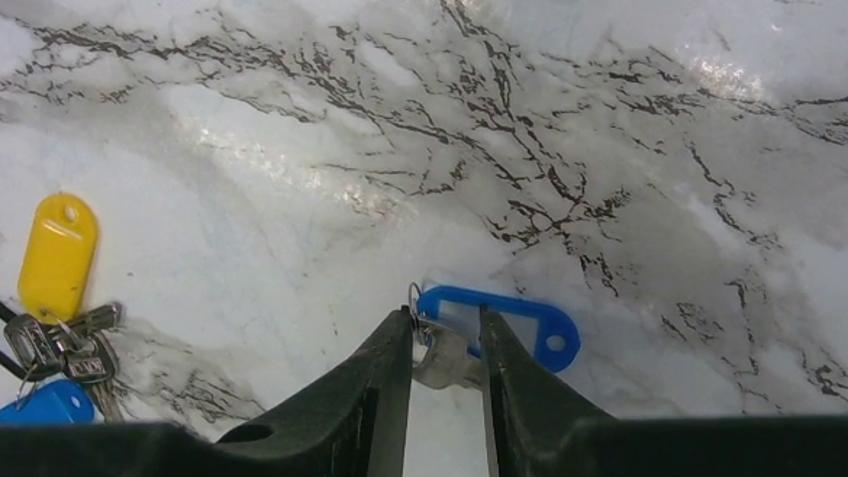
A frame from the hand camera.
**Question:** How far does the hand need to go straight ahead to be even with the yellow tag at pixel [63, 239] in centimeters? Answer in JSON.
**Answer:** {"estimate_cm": 4.4}

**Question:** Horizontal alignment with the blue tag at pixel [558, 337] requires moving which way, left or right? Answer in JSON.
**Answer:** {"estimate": "right"}

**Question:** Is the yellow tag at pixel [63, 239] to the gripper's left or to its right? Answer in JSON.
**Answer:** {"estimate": "left"}

